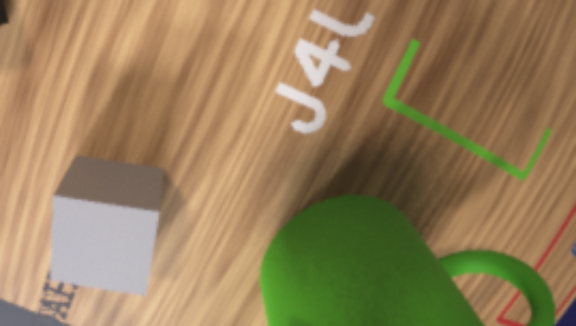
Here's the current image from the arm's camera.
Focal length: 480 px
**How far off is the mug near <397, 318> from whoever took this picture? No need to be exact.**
13 cm

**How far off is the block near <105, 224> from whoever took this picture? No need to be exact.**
14 cm

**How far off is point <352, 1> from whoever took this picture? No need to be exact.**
17 cm

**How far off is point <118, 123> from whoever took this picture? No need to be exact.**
17 cm

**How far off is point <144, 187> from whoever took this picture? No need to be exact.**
16 cm

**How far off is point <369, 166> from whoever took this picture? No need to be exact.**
19 cm

